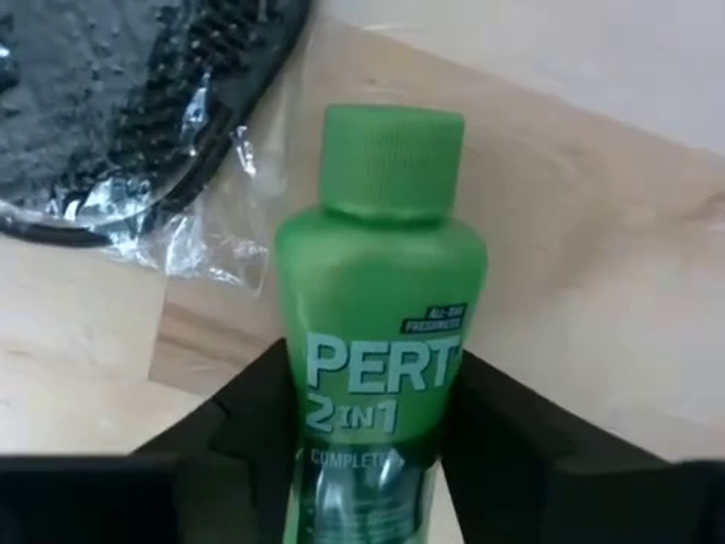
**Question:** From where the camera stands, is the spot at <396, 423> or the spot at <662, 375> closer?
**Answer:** The spot at <396, 423>.

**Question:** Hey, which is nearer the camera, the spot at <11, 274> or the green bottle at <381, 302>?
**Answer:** The green bottle at <381, 302>.

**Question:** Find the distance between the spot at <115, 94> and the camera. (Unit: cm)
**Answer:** 8.2 centimeters.

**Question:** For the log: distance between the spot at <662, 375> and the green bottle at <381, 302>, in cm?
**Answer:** 7.5 centimeters.

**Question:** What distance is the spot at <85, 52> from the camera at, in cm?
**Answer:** 7.9 centimeters.

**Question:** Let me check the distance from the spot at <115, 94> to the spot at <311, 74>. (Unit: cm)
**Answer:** 3.5 centimeters.

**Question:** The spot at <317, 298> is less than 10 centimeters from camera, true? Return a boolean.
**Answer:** True

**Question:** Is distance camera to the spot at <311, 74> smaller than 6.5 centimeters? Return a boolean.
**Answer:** False

